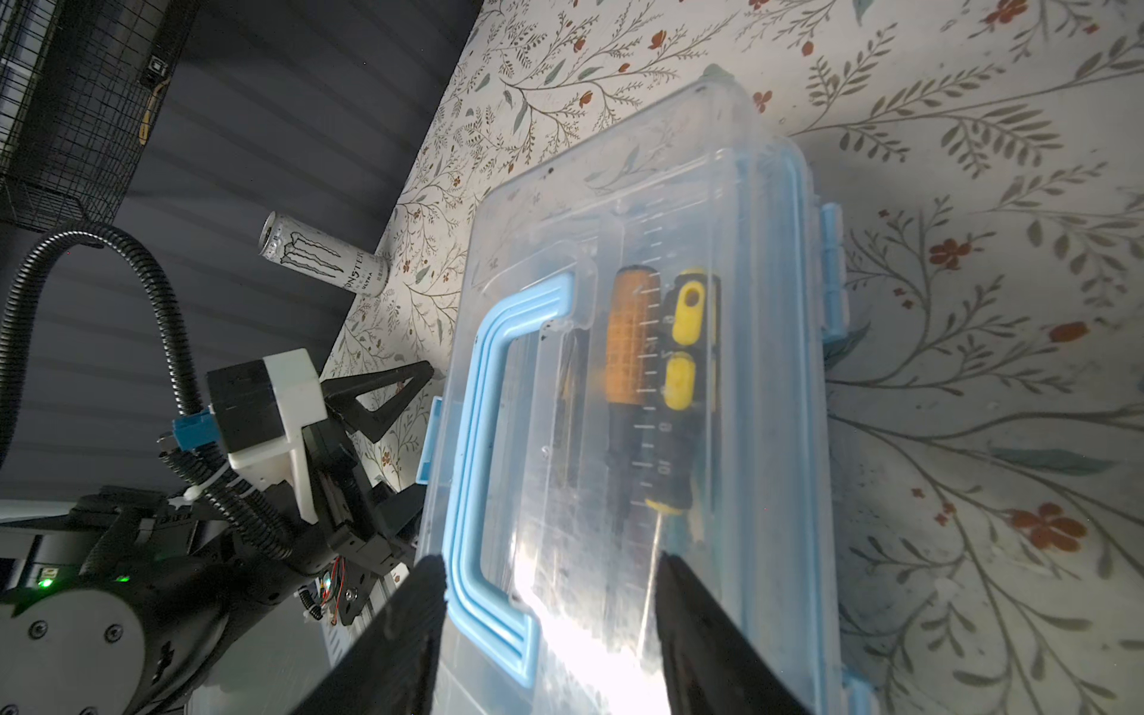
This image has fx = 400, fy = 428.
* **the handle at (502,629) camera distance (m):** 0.137
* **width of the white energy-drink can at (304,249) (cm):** 5.4
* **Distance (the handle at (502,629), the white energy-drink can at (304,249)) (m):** 0.502
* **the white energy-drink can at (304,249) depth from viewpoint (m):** 0.494
